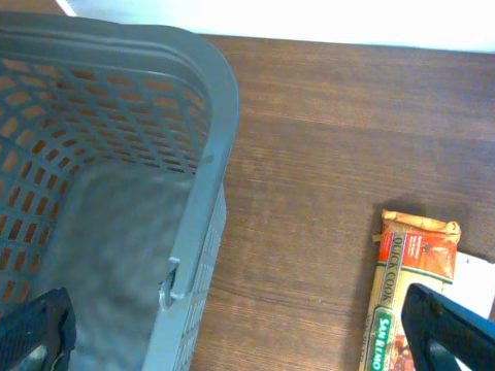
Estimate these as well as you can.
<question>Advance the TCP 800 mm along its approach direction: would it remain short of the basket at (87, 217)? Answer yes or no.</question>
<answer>No</answer>
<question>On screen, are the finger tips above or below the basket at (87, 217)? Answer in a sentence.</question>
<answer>In the photo, the finger tips are below the basket at (87, 217).</answer>
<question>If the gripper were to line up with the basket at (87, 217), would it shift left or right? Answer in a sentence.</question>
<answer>In the photo, the basket at (87, 217) is found to the left of the gripper.</answer>
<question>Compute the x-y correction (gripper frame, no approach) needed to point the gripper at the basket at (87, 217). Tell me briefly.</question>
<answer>You'd move 218 mm left and 177 mm down.</answer>
